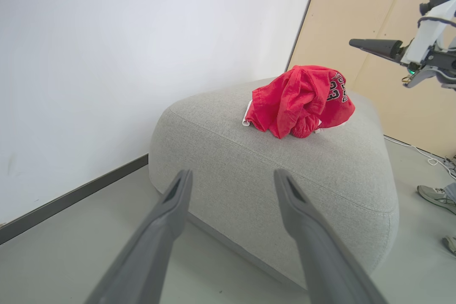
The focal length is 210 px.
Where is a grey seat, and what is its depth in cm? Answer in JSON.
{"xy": [335, 161], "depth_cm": 38.0}
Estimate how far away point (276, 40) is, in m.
1.378
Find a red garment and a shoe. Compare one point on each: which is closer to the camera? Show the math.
Red garment: pixel (303, 99), depth ≈ 35.1 cm
Shoe: pixel (435, 195), depth ≈ 100.1 cm
Depths: 35.1 < 100.1
Closer to the camera: red garment
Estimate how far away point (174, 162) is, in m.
0.463
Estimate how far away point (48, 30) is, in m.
0.372
